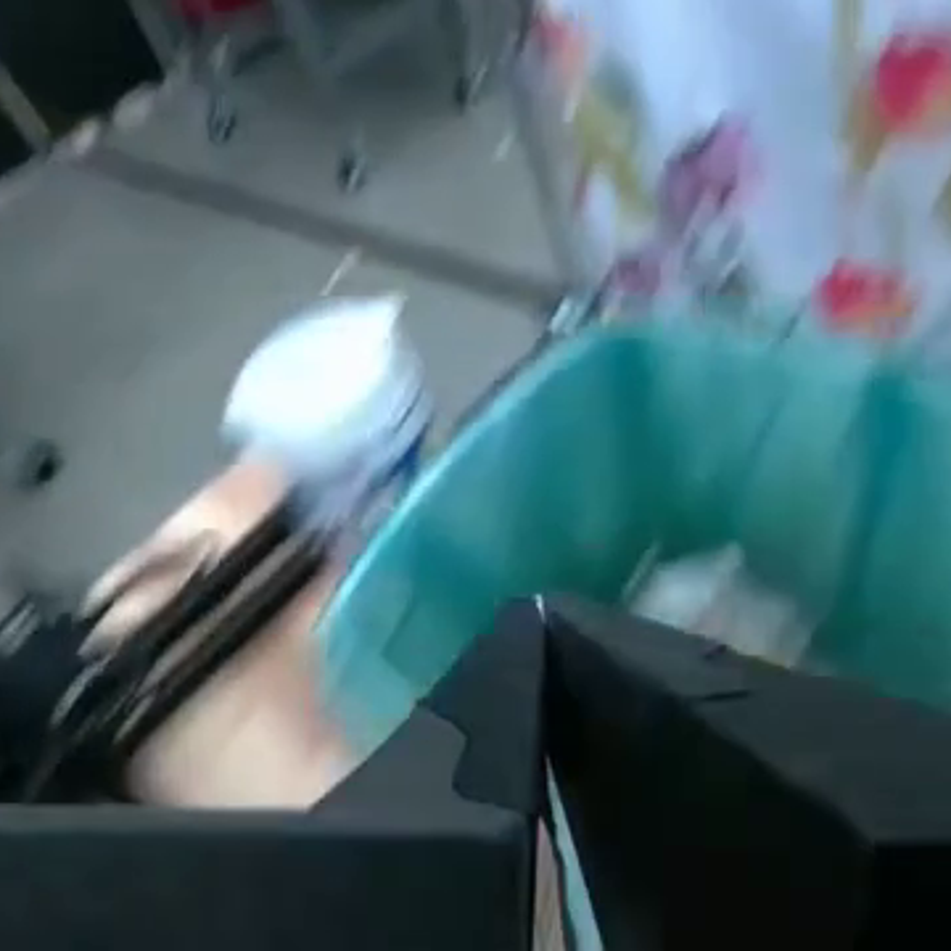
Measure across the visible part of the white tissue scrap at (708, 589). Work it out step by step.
True size: about 6.9 cm
Opposite edges: (644, 566), (810, 626)
Apparent size = sqrt((810 - 644)^2 + (626 - 566)^2) = 177 px
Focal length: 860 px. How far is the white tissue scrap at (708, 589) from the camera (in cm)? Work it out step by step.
Distance from the camera = focal length * true size / apparent size = 860 * 6.9 / 177 = 33.5 cm
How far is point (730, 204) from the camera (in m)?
1.31
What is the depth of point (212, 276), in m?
2.85
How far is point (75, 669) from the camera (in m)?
0.40
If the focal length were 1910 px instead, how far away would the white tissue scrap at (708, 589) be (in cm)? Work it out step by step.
Distance from the camera = focal length * true size / apparent size = 1910 * 6.9 / 177 = 74.5 cm
